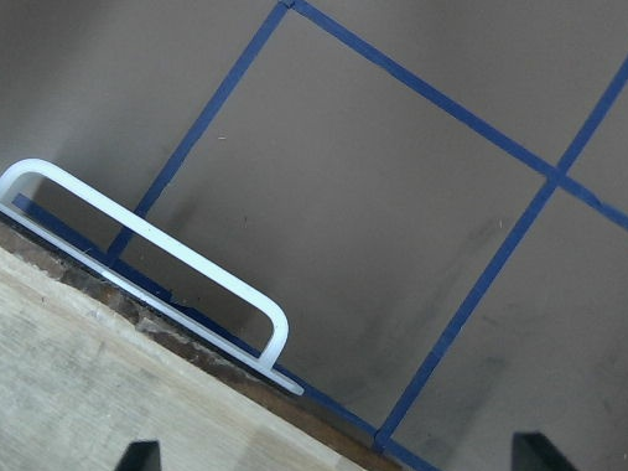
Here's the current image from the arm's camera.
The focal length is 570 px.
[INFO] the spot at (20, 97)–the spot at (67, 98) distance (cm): 3.5
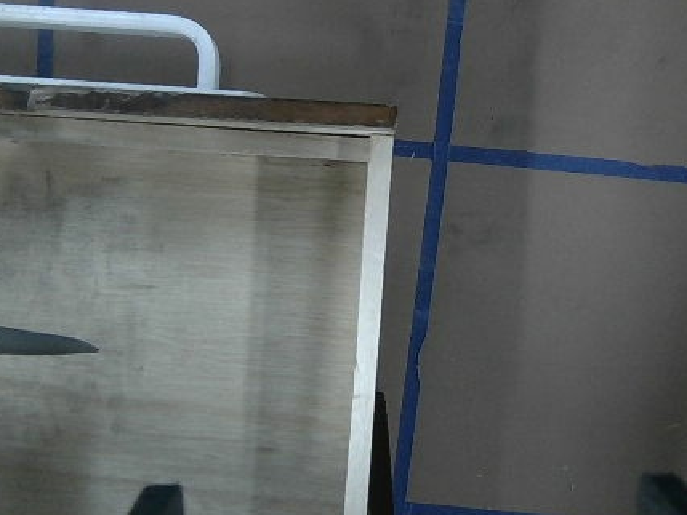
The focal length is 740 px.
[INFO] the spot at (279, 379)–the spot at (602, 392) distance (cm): 23.3
